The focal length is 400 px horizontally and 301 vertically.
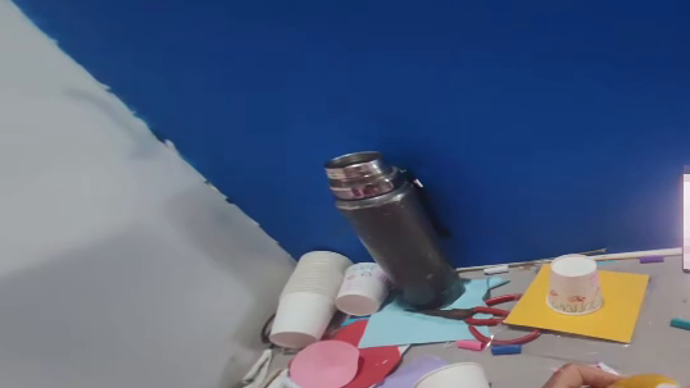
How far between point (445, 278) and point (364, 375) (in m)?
0.174

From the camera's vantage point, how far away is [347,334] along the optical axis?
1.729ft

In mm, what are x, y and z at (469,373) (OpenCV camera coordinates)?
(89, 205, 327)

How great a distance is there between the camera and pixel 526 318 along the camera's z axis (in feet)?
1.363

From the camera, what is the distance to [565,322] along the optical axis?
1.257 ft

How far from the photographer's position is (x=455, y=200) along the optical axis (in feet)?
2.140

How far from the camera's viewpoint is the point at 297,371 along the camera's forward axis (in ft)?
1.594

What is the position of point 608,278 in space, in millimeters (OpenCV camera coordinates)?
(302, 122, 434)

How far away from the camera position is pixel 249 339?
571 mm

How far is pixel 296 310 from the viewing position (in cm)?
54.6

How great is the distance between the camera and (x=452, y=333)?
1.478 ft

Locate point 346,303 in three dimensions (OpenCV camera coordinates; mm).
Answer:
(-11, 177, 549)

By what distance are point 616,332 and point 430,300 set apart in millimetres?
250

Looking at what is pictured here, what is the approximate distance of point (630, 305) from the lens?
1.213 ft
